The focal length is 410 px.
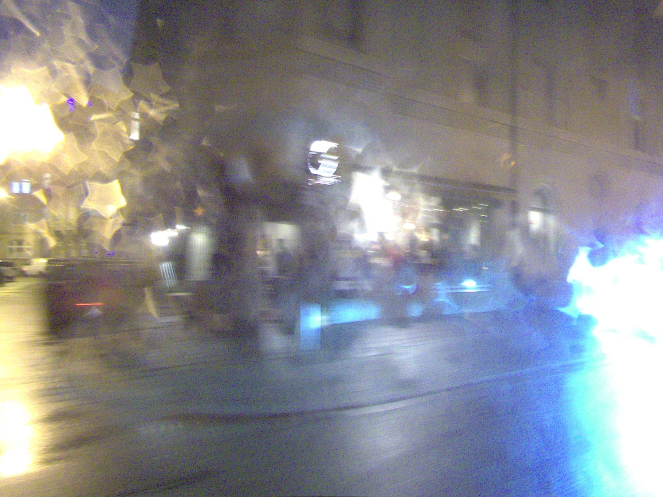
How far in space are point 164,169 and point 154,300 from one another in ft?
20.6

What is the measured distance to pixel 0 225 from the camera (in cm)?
4742

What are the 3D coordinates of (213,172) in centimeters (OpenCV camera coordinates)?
(-243, -150, 836)

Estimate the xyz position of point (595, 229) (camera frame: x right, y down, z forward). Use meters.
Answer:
(9.38, -0.64, 14.61)

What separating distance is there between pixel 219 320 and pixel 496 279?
7.74 metres

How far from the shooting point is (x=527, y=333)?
26.5 ft

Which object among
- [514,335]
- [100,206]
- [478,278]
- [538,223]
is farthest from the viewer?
[538,223]

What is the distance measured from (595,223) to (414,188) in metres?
8.44

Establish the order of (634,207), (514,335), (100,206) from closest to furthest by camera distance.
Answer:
(100,206) → (514,335) → (634,207)

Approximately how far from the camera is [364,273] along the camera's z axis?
873 cm

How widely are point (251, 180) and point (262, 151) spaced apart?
620 mm

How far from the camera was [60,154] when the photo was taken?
1719 inches

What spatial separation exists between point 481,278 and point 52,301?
11.0 m

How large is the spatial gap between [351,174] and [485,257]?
5076mm

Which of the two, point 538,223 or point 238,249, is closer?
point 238,249

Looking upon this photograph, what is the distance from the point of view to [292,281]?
656 centimetres

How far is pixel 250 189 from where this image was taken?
8.04 metres

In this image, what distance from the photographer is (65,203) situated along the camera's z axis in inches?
1708

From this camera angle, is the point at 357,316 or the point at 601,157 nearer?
the point at 357,316

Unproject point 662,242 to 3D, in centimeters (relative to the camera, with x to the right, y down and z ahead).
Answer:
(1352, -23, 1683)

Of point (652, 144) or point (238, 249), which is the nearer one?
point (238, 249)

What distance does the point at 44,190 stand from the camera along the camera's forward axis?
4664cm

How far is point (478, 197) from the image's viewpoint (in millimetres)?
11266
